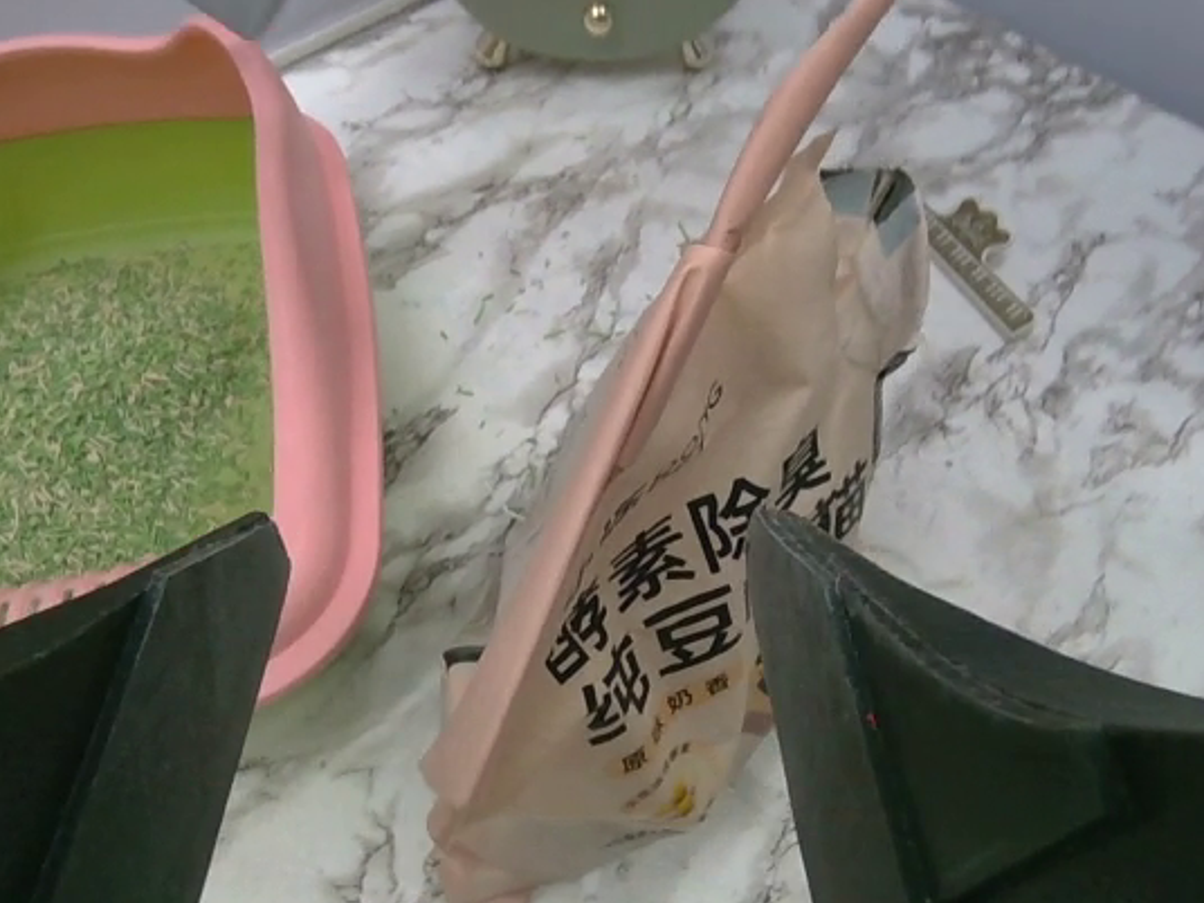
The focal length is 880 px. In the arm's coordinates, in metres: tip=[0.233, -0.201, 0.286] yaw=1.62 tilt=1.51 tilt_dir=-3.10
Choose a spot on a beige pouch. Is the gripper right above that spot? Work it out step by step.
Beige pouch: pixel (609, 706)
Going straight down, the gripper lands at: (526, 695)
Error right in the picture ≈ 0.021 m
Error up in the picture ≈ 0.002 m
Picture right, in the arm's axes = (cos(yaw), sin(yaw)) = (cos(1.62), sin(1.62)) = (-0.049, 0.999)
Picture up, in the arm's axes = (-sin(yaw), cos(yaw)) = (-0.999, -0.049)
Move = error right × picture right + error up × picture up = 0.021 × (-0.049, 0.999) + 0.002 × (-0.999, -0.049) = (-0.003, 0.021) m
Goal = tip + move = (0.233, -0.201) + (-0.003, 0.021) = (0.230, -0.180) m
Distance to move = √((-0.003)² + 0.021²) = 0.021 m
Lined up (within 0.02 m)? 0.021 ≥ 0.02, so no
